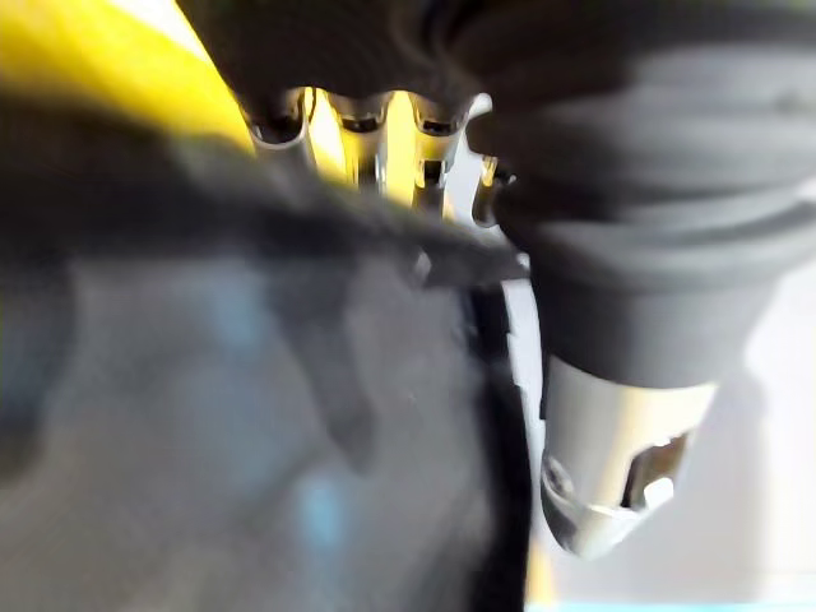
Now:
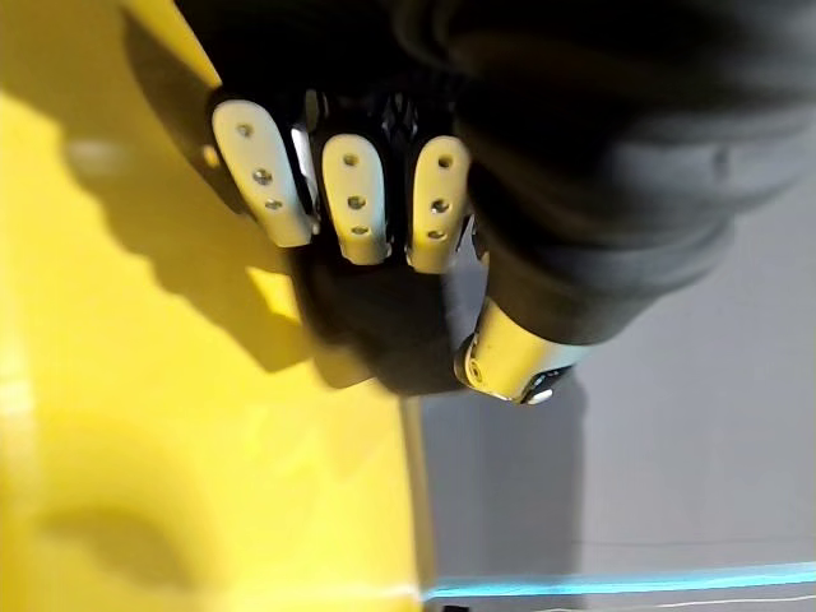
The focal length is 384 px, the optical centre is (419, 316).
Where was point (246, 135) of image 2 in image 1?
moved
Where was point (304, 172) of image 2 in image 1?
moved
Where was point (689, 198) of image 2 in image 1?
on the gripper
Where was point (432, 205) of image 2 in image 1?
moved
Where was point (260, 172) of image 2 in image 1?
moved
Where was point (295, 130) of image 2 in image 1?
moved
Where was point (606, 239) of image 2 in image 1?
on the gripper
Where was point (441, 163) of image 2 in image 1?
moved
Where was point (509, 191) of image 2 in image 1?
on the gripper
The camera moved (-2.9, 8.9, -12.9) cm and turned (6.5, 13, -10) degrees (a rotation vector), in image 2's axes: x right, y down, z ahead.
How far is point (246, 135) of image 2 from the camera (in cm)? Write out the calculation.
Same point in image 1: it moved, so can't triangulate
Estimated depth ≈ 7.4 cm
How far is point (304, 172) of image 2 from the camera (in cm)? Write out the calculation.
Same point in image 1: it moved, so can't triangulate
Estimated depth ≈ 8.2 cm
